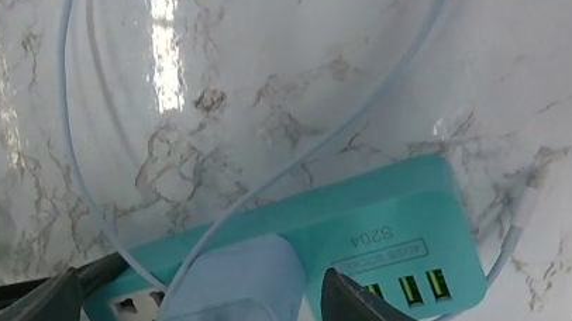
Operator: In Hebrew reading order, which of the teal power strip or the plug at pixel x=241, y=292 would be read first?
Robot: the teal power strip
Operator: If we want the teal power strip and the plug less likely to touch, which way should the teal power strip be nudged sideways in the picture, right or left?
Robot: right
Operator: If you scatter-plot the objects' pixel coordinates on matplotlib's default y-up axes without inverting them, which of the plug or the teal power strip is plotted lower?
Robot: the teal power strip
